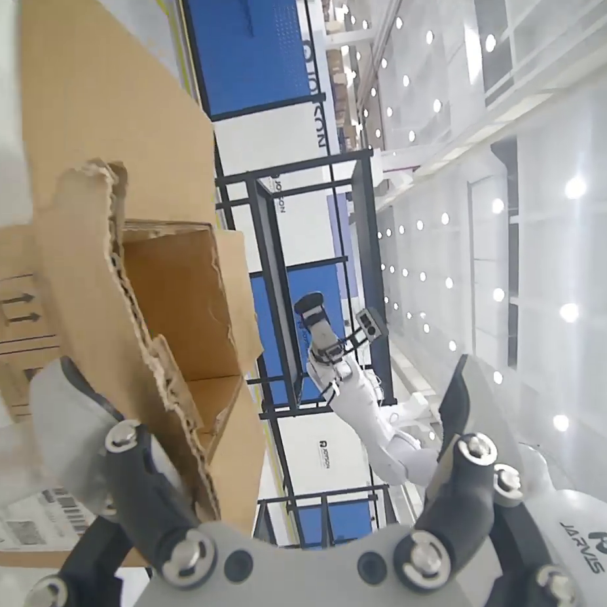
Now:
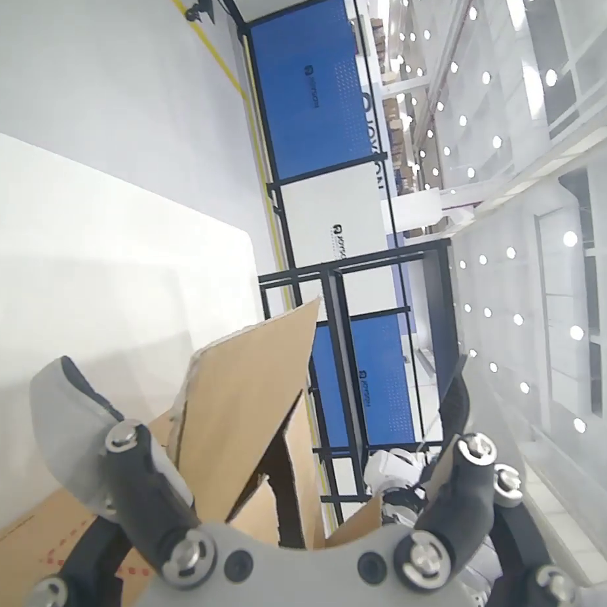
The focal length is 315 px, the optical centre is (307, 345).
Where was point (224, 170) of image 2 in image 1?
hidden
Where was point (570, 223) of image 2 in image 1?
[498, 191]
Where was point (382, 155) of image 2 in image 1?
[321, 97]
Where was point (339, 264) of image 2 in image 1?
[267, 177]
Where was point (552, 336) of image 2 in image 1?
[477, 298]
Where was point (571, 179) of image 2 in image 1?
[501, 147]
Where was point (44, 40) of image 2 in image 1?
out of view
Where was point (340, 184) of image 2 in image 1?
[279, 129]
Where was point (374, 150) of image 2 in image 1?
[315, 94]
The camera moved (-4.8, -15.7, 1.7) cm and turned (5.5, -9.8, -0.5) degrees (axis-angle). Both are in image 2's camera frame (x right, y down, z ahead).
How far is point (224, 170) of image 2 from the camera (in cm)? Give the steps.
Same point in image 1: hidden, so can't triangulate
Depth by eye ≈ 221.5 cm
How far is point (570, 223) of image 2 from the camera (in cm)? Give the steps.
Same point in image 1: (498, 191)
Lens distortion: too large to triangulate
Depth by eye ≈ 444.4 cm
